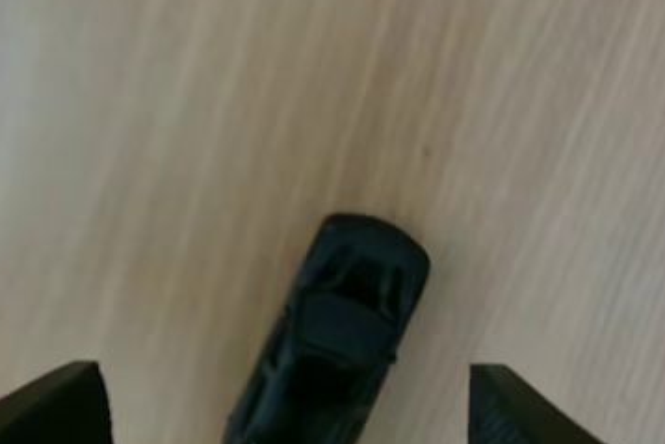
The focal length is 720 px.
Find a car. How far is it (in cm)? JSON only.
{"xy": [324, 365], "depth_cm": 16.0}
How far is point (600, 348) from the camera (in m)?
0.178
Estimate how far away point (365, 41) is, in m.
0.171
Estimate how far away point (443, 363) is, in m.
0.177
